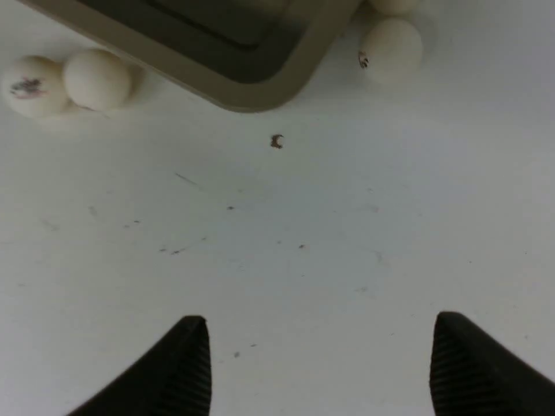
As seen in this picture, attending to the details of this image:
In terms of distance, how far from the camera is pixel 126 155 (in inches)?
14.39

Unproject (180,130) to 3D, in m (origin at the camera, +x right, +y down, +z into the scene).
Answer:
(-0.066, -0.053, 0.365)

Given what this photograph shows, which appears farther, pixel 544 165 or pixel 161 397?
pixel 544 165

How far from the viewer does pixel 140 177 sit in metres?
0.361

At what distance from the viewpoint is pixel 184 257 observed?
0.346 metres

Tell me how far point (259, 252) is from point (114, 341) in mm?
108

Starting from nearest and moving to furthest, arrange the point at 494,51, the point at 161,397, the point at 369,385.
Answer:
the point at 161,397 → the point at 369,385 → the point at 494,51

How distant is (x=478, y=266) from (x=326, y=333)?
10.5 cm

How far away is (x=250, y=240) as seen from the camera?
0.343 metres

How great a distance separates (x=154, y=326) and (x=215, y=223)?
76mm

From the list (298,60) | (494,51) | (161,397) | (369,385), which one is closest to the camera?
(161,397)

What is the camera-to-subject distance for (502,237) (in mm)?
326

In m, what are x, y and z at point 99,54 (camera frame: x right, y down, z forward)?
(-0.114, -0.099, 0.347)

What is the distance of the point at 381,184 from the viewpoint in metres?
0.342

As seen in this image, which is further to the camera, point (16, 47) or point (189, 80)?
point (16, 47)

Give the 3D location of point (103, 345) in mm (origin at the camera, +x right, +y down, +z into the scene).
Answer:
(-111, 88, 340)

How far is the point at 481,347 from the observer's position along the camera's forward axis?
0.310 ft

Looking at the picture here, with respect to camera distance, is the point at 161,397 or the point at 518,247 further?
the point at 518,247

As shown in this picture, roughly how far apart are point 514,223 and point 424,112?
0.306ft

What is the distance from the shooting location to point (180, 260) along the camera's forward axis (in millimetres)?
346

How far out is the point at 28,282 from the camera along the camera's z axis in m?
0.354

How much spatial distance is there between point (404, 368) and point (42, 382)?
22.8 centimetres

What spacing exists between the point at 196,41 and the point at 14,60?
13.3 cm
